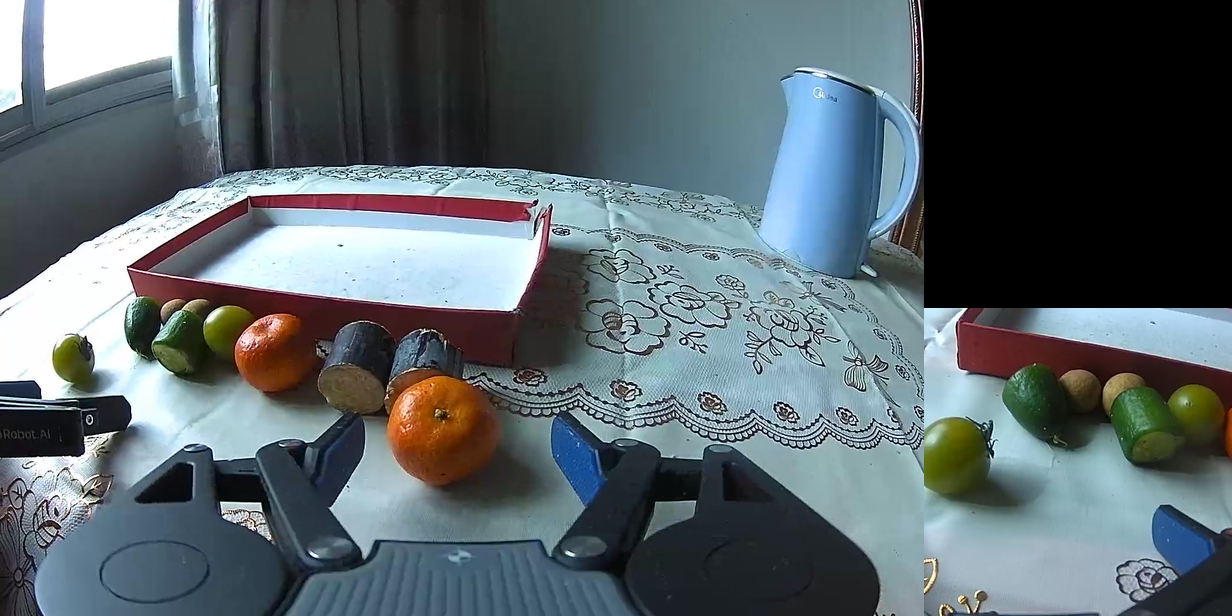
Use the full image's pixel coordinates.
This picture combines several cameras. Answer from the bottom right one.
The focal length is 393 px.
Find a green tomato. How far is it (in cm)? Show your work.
Pixel: (951, 455)
Endpoints: (944, 496), (957, 416)
Size in the image = √((957 − 944)² + (496 − 416)²) = 81 px
True size ≈ 3.4 cm
Distance = focal length × true size / size in the image = 393 × 3.4 / 81 = 16.5 cm
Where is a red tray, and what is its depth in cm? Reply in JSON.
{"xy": [1086, 354], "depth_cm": 22.0}
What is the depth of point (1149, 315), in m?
0.352
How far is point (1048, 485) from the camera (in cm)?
17.6
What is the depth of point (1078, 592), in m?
0.131
